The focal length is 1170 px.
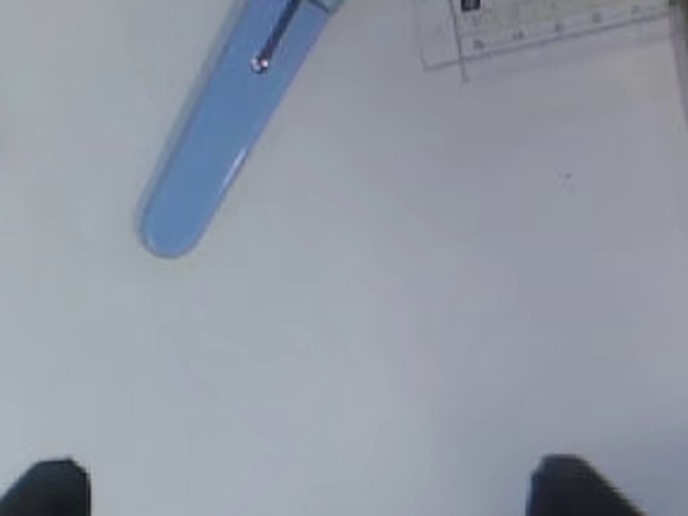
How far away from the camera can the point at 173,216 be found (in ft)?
0.89

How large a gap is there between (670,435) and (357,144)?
0.12m

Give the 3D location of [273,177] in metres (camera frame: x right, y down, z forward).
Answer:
(-0.017, -0.019, 0.281)

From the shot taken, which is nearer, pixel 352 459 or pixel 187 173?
pixel 187 173

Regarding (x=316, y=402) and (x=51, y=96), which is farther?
(x=316, y=402)

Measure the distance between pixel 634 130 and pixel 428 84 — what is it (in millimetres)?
56

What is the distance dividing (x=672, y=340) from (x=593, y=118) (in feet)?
0.21

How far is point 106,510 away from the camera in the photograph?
28.3cm

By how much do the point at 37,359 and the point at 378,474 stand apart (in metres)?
0.09

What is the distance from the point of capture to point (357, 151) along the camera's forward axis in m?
0.28

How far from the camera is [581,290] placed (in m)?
0.31

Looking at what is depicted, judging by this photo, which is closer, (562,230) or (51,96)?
(51,96)

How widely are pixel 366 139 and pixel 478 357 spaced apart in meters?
0.06

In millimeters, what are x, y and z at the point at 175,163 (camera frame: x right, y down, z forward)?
(-39, -22, 270)

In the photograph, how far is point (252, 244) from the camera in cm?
28.2

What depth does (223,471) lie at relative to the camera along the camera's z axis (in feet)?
0.95

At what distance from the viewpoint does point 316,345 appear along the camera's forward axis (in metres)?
0.29

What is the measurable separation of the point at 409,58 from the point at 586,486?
18.6 centimetres

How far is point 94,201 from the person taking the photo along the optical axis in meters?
0.27

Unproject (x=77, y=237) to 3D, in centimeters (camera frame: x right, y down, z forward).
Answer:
(-6.2, -0.5, 27.1)

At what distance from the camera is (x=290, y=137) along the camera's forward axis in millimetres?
280
